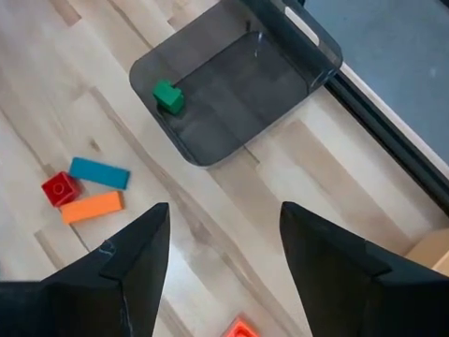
end effector to the red cube near (62, 188) axial: 23.7 cm.
jaw tip to the orange bar near (91, 207) distance: 29.7 cm.
tool tip to the small green cube near (168, 95): 27.6 cm.
sideways alignment to the red cube near (62, 188): 18.2 cm to the left.
the blue block near (87, 169) approach-axis distance ahead of gripper: 25.5 cm.
the blue block near (87, 169) lateral side vs the fingertips: Left.
